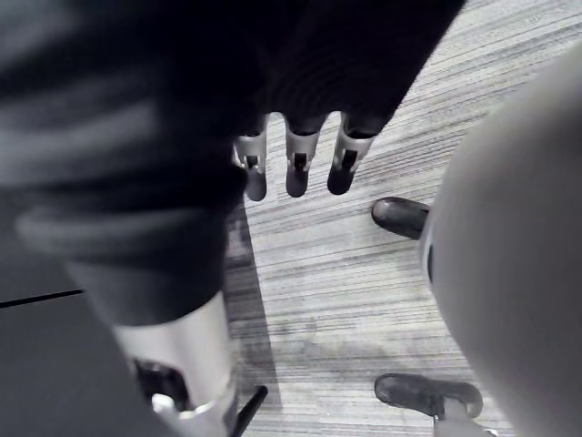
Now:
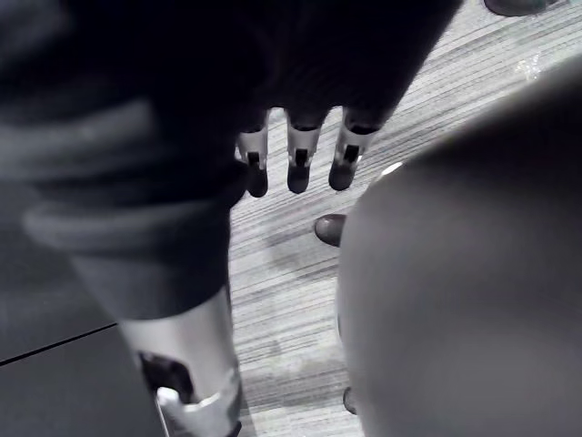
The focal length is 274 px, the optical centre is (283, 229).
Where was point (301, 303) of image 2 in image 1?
[344, 285]
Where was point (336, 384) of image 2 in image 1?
[368, 370]
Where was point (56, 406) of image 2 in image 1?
[115, 343]
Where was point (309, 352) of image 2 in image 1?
[346, 334]
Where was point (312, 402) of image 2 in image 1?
[341, 383]
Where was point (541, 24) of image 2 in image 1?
out of view
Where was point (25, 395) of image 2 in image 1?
[89, 329]
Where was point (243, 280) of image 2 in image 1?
[287, 254]
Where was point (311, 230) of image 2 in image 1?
[365, 212]
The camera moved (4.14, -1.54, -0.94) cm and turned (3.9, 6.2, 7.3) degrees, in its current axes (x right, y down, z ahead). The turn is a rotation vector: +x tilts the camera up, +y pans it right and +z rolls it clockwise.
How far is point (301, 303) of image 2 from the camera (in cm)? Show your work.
Same point in image 1: (344, 285)
Lens distortion: small
Corrected for the turn = (344, 285) rotated by (-3.9, -6.2, -7.3) degrees = (322, 297)
Shift in x = 322 - 301 = 21 px
Pixels from centre = 322 - 283 = 39 px
Depth = (focal length · move right - pixels from centre · move ahead) / shift = (274 · 4.14 - 39 · (-0.94)) / 21 = (1134.36 - (-36.66)) / 21 = 1171.02 / 21 = 55.8 cm
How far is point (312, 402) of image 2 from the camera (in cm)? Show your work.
Same point in image 1: (341, 383)
Lens distortion: small
Corrected for the turn = (341, 383) rotated by (-3.9, -6.2, -7.3) degrees = (333, 398)
Shift in x = 333 - 312 = 21 px
Pixels from centre = 333 - 283 = 50 px
Depth = (focal length · move right - pixels from centre · move ahead) / shift = (274 · 4.14 - 50 · (-0.94)) / 21 = (1134.36 - (-47)) / 21 = 1181.36 / 21 = 56.3 cm
